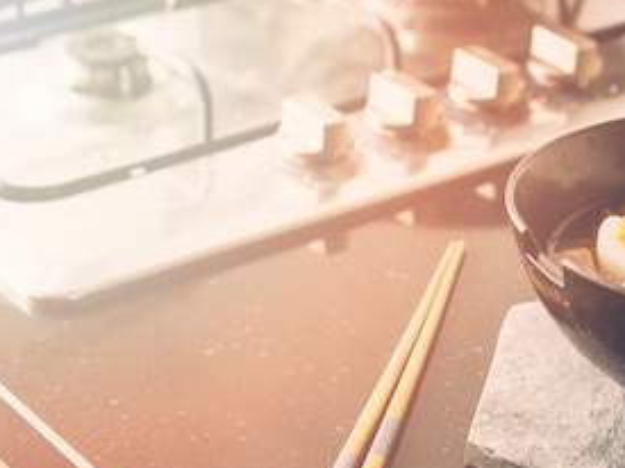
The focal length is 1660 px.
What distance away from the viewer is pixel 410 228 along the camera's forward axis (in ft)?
3.37

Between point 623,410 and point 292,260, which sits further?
point 292,260

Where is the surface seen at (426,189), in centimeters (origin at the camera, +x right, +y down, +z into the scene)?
(7, -3, 106)

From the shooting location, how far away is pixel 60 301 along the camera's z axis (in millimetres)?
936

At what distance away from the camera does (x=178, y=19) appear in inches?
51.5

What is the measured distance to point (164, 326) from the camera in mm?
928

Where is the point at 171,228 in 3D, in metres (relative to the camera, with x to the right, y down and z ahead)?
(-0.08, 0.00, 1.00)

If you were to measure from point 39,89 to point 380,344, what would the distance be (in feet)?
1.31

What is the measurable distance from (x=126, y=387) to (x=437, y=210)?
0.86 feet

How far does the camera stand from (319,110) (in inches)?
41.5

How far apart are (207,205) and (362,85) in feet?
0.75

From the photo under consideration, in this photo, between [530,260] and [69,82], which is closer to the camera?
[530,260]

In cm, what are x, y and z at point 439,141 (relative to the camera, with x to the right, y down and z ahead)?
(9, -6, 110)

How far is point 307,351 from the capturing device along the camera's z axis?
2.96 feet

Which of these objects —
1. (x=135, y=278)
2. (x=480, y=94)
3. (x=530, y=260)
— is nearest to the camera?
(x=530, y=260)

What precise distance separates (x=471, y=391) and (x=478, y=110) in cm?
32

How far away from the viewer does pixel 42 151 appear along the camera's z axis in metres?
1.12

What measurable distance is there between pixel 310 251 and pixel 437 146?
14 cm

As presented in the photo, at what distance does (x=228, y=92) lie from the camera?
1194 mm

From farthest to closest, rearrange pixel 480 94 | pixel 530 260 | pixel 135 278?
pixel 480 94 > pixel 135 278 > pixel 530 260

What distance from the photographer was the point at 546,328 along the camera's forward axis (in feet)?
2.89

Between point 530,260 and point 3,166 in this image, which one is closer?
point 530,260

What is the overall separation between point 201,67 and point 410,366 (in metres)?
0.43
